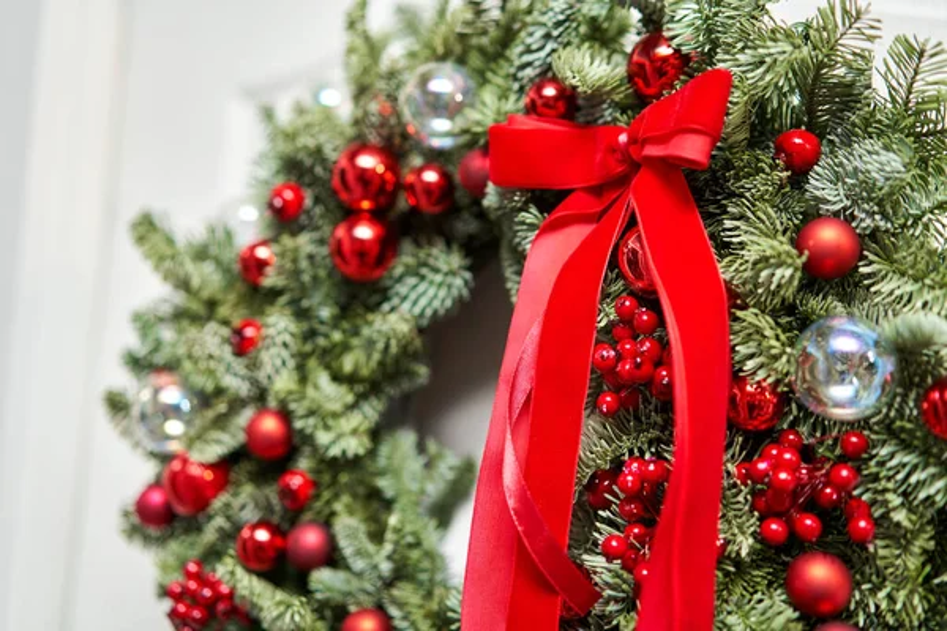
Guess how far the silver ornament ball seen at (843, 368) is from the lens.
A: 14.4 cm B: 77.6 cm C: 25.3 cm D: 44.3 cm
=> B
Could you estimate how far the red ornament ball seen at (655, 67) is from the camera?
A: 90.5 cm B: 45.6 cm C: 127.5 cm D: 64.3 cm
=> A
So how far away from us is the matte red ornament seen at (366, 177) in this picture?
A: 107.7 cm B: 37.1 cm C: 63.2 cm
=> A
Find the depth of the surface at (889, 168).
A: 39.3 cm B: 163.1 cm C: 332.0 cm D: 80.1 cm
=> D
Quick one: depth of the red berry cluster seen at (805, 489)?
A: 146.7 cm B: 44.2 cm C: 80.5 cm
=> C
